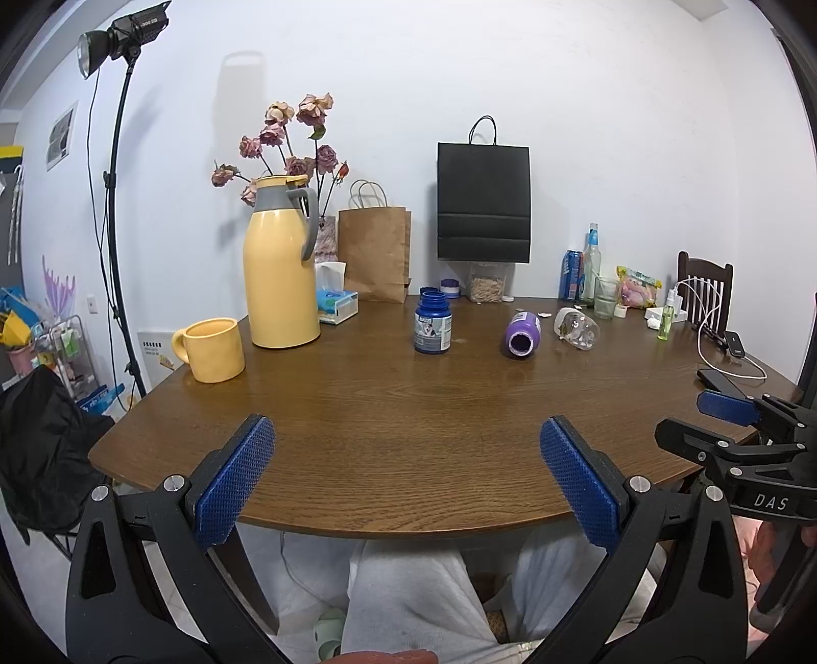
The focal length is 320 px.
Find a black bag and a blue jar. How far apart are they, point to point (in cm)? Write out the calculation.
Black bag: pixel (483, 183), depth ~ 73.9 cm
Blue jar: pixel (432, 314), depth ~ 51.2 cm
Gap in the image plane ~ 38.5 cm
Depth gap = 73.9 - 51.2 = 22.7 cm
Distance = sqrt(gap in the image plane**2 + depth gap**2) = sqrt(38.5**2 + 22.7**2) = 44.7 cm
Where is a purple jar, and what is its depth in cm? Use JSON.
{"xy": [523, 335], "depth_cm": 50.1}
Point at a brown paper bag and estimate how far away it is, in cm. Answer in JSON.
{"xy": [373, 236], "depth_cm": 84.0}
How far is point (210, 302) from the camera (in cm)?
96.3
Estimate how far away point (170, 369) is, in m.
1.044
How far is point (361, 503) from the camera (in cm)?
23.4
